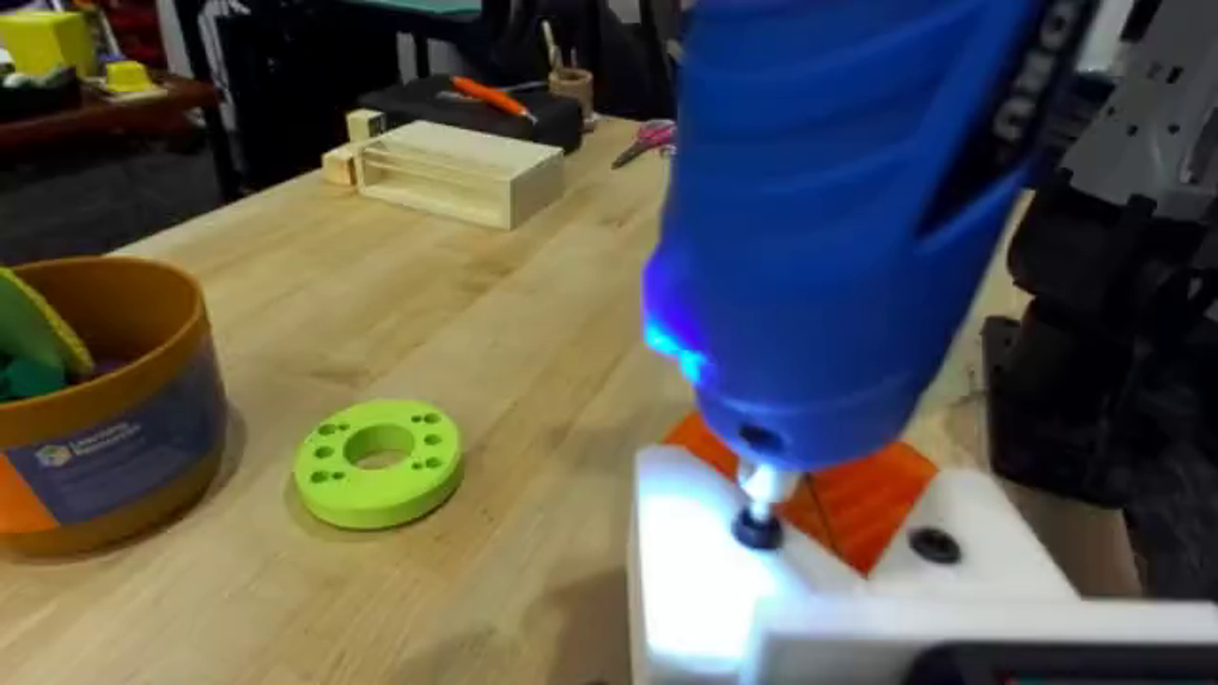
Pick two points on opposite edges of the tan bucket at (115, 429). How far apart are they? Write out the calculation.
Real size ≈ 15.4 cm
Opposite edges: (115, 257), (115, 543)
Apparent size = 543 - 257 = 286 px
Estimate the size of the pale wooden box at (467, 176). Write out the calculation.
Real size ≈ 21.6 cm
Opposite edges: (355, 154), (560, 195)
Apparent size = √((560 - 355)² + (195 - 154)²) = 209 px
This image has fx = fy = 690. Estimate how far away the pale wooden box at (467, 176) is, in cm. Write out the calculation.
Depth = focal length · real size / apparent size = 690 · 21.6 / 209 = 71.3 cm
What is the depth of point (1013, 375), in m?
0.464
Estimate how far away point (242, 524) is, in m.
0.354
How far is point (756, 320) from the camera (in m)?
0.108
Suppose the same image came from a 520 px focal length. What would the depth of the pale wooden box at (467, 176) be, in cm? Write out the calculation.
Depth = focal length · real size / apparent size = 520 · 21.6 / 209 = 53.7 cm
